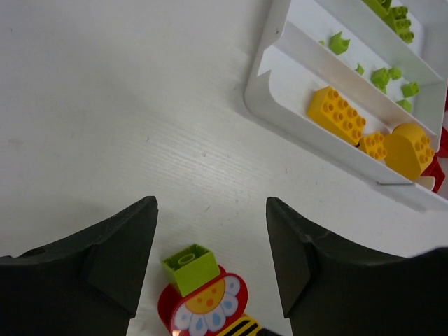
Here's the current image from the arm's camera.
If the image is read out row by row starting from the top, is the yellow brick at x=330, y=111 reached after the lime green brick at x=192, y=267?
No
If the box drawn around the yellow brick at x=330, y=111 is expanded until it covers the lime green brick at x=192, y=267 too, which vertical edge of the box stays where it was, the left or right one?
Right
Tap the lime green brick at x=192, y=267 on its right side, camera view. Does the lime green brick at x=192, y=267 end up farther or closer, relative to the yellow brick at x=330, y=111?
Farther
